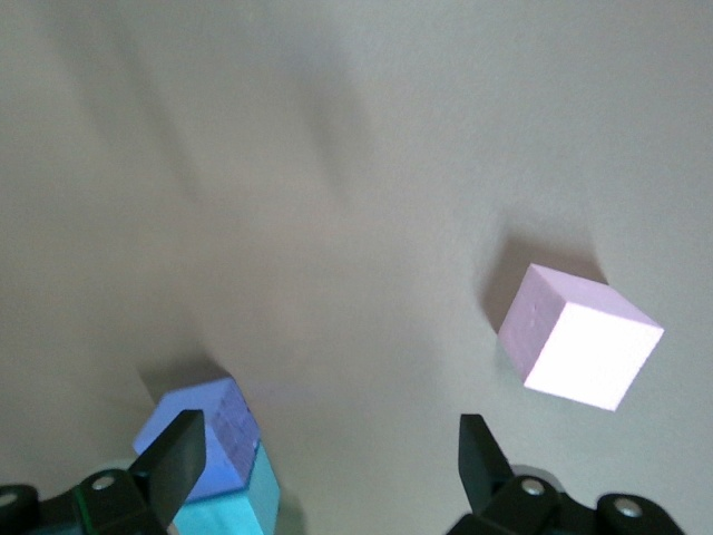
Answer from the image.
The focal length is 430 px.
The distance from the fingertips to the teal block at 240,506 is 20.5 cm.
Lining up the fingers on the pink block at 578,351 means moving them 13.6 cm to the right and 0.9 cm up.
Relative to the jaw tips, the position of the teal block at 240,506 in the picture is lower.
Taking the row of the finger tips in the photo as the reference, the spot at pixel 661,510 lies below it.
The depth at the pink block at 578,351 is 24.8 cm.
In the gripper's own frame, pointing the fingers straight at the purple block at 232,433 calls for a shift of 8.4 cm to the left and 7.0 cm down.
